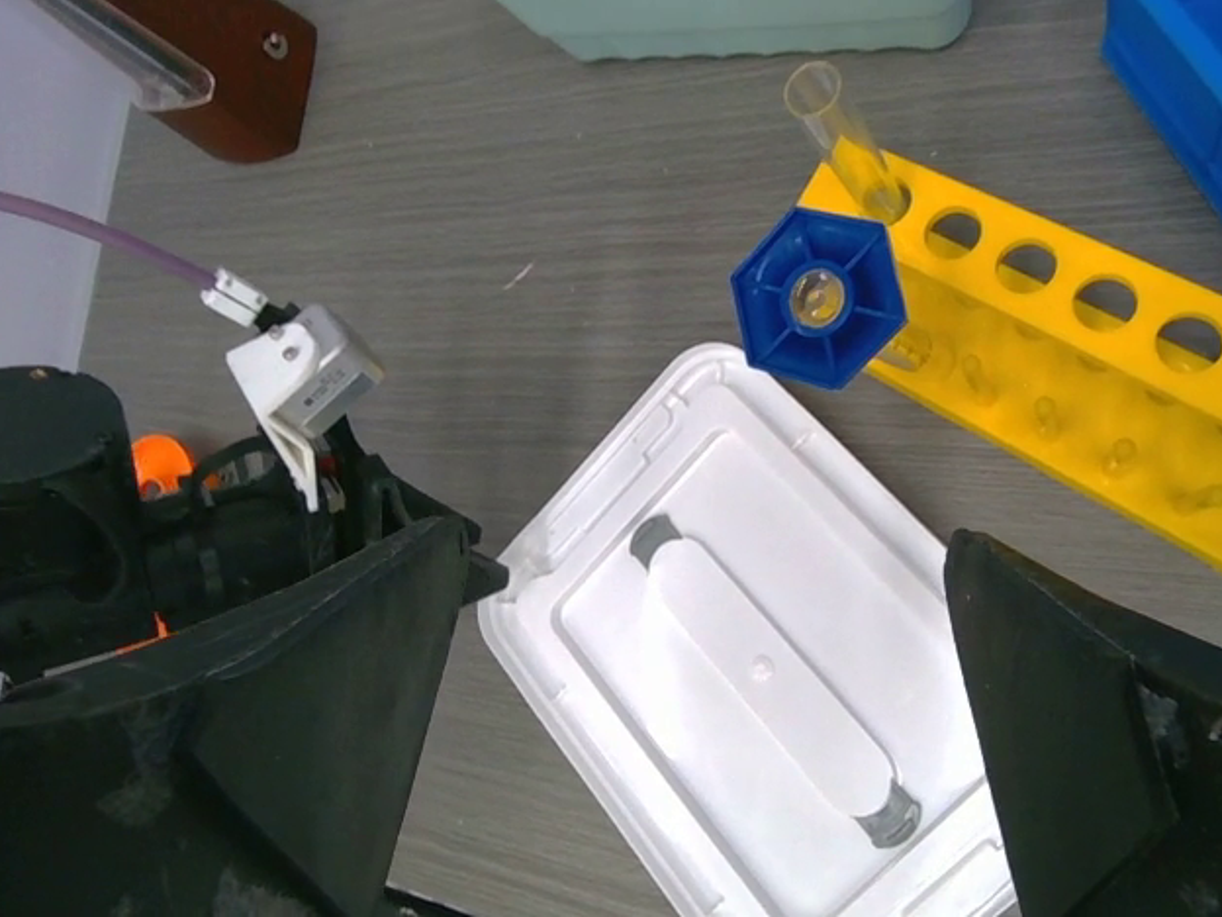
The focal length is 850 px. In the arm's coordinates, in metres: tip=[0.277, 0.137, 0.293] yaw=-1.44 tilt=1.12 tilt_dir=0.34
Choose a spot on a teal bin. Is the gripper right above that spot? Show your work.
Teal bin: at (615, 16)
Where the gripper would land: (945, 592)
Gap right in the image: about -0.148 m
Gap up in the image: about 0.307 m
Image right, in the arm's axes = (cos(yaw), sin(yaw)) = (cos(-1.44), sin(-1.44)) = (0.130, -0.991)
Image up, in the arm's axes = (-sin(yaw), cos(yaw)) = (0.991, 0.130)
Move = gap right * image right + gap up * image up = -0.148 * (0.130, -0.991) + 0.307 * (0.991, 0.130) = (0.285, 0.187) m
Target = tip + move = (0.277, 0.137) + (0.285, 0.187) = (0.562, 0.324) m
Distance to move = sqrt(0.285^2 + 0.187^2) = 0.341 m
Lined up (within 0.02 m)? 0.341 >= 0.02, so no
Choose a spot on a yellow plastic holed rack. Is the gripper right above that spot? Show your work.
Yellow plastic holed rack: at (1164, 383)
Where the gripper would land: (945, 592)
Gap right in the image: about 0.093 m
Gap up in the image: about 0.068 m
Image right, in the arm's axes = (cos(yaw), sin(yaw)) = (cos(-1.44), sin(-1.44)) = (0.130, -0.991)
Image up, in the arm's axes = (-sin(yaw), cos(yaw)) = (0.991, 0.130)
Move = gap right * image right + gap up * image up = 0.093 * (0.130, -0.991) + 0.068 * (0.991, 0.130) = (0.079, -0.083) m
Target = tip + move = (0.277, 0.137) + (0.079, -0.083) = (0.356, 0.054) m
Distance to move = sqrt(0.079^2 + (-0.083)^2) = 0.115 m
Lined up (within 0.02 m)? 0.115 >= 0.02, so no
